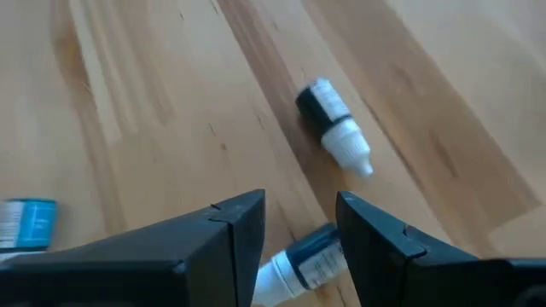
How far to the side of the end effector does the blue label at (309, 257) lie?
right by 0.002 m
